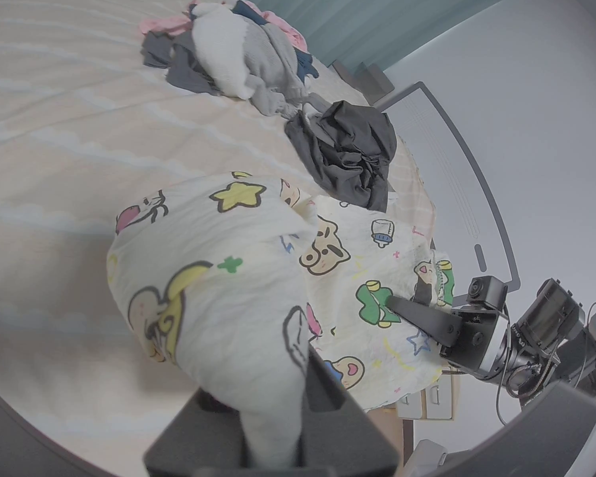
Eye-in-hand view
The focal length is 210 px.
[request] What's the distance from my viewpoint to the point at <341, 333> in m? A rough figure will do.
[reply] Around 0.14 m
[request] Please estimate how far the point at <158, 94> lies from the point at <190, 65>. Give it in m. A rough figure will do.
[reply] Around 0.08 m
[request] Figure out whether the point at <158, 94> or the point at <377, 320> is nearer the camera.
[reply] The point at <377, 320>
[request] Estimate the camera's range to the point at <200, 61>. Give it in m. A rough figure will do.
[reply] Around 0.21 m
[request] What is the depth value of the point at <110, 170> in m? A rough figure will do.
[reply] Around 0.13 m
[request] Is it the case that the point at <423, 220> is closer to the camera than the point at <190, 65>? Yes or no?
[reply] No
